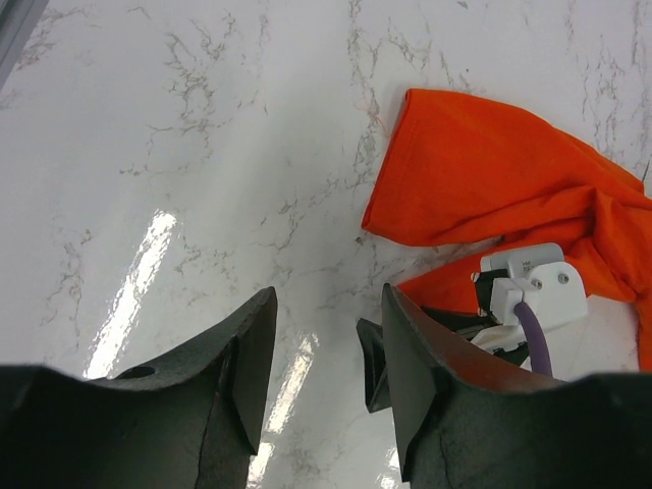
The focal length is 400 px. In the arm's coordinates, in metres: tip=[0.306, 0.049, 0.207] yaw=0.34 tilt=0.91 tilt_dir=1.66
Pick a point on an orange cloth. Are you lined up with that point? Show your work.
Orange cloth: at (476, 170)
Spot straight below the gripper: (261, 267)
Gap right in the picture ≈ 0.197 m
Gap up in the picture ≈ 0.086 m
Picture right, in the arm's axes = (cos(yaw), sin(yaw)) = (cos(0.34), sin(0.34)) = (0.943, 0.333)
Picture up, in the arm's axes = (-sin(yaw), cos(yaw)) = (-0.333, 0.943)
Move = gap right × picture right + gap up × picture up = 0.197 × (0.943, 0.333) + 0.086 × (-0.333, 0.943) = (0.157, 0.147) m
New position = tip + move = (0.306, 0.049) + (0.157, 0.147) = (0.463, 0.196) m
Distance to move = √(0.157² + 0.147²) = 0.215 m
Lined up (within 0.02 m)? 0.215 ≥ 0.02, so no
